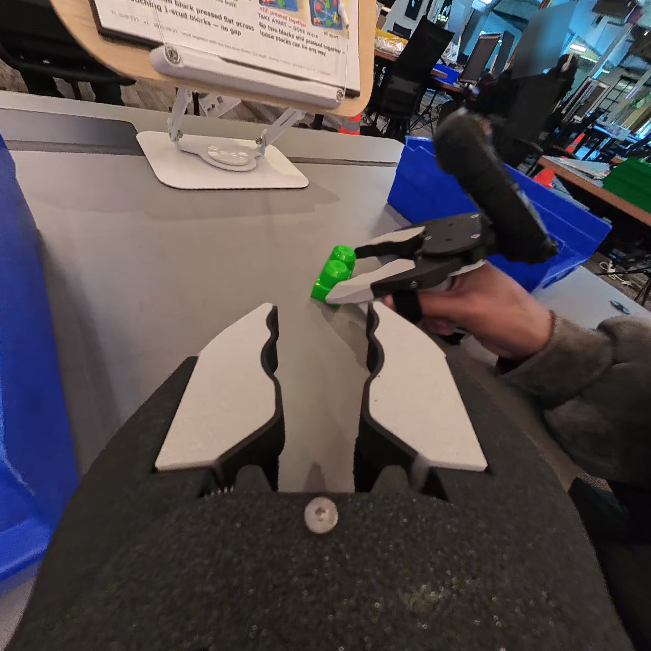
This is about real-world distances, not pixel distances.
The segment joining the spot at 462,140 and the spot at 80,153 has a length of 441 mm.
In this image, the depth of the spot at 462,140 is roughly 176 mm.
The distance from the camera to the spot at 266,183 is 416 mm.
